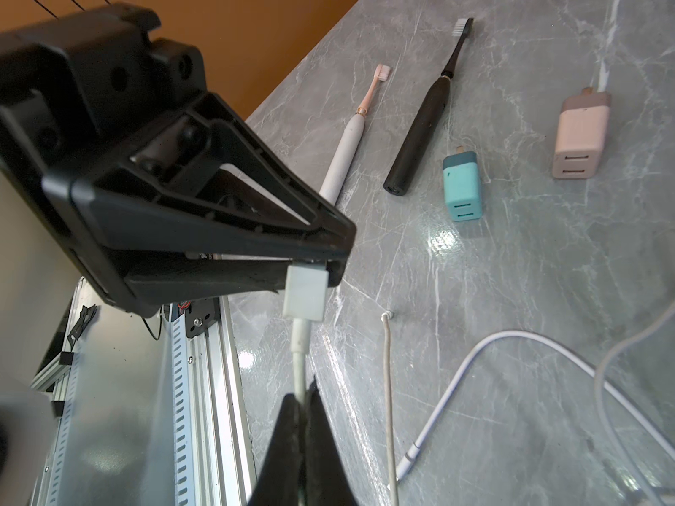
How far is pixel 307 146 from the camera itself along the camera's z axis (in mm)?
444

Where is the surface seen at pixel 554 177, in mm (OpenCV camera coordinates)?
(181, -60, 265)

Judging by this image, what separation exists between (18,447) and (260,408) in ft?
0.921

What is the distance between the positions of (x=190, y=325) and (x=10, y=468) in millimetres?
391

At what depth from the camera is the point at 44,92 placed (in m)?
0.065

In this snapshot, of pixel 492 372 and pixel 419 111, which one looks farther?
pixel 419 111

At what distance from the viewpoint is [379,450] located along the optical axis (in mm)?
254

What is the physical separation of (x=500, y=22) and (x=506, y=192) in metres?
0.210

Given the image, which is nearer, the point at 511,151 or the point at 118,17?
the point at 118,17

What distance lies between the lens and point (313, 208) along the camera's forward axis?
103 mm

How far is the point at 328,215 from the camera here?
10.4cm

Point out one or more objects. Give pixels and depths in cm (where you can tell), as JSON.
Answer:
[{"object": "white cable", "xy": [299, 350]}, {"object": "pink adapter", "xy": [581, 135], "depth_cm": 22.8}, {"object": "teal adapter", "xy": [461, 188], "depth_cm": 25.7}]

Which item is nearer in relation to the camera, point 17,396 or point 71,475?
point 17,396

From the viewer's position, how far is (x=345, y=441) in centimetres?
26.8

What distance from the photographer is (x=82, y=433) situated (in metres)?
0.486

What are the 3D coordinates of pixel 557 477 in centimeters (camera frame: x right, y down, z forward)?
(13.8, 13.3, 20.3)

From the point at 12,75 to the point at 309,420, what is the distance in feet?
0.365

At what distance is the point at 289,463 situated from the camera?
0.066 m
